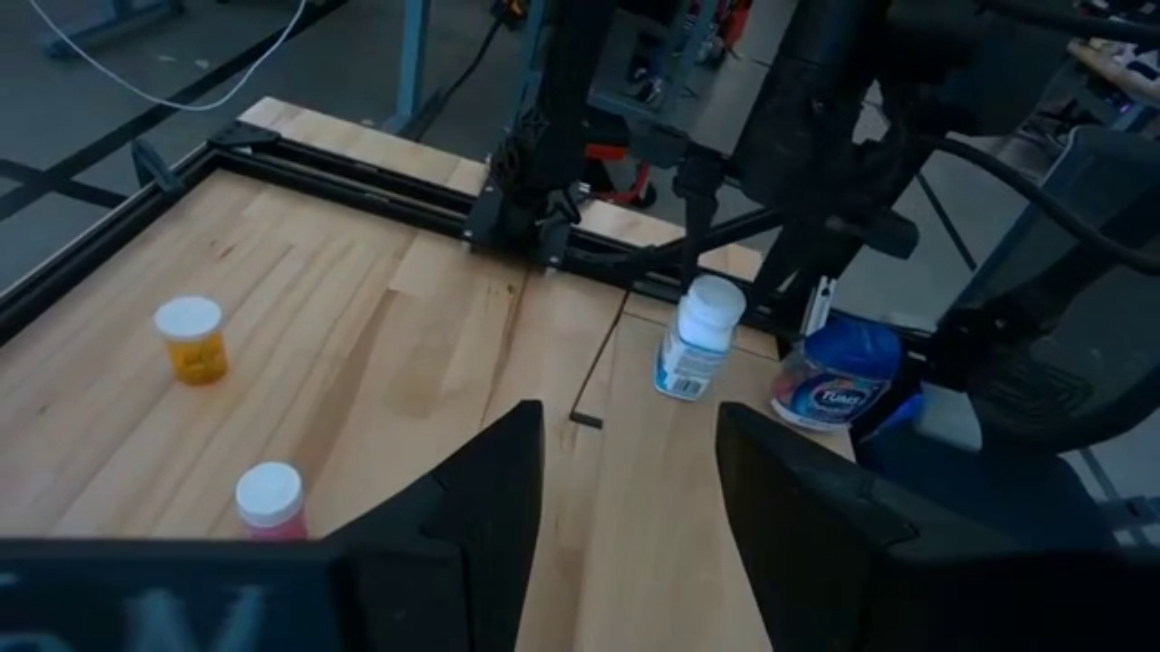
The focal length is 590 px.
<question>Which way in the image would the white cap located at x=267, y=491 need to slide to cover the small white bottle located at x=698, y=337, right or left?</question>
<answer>right</answer>
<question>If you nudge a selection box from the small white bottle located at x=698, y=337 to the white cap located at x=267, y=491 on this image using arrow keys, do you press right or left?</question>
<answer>left</answer>
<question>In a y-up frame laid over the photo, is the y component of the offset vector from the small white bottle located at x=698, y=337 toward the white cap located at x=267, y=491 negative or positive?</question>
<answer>negative</answer>
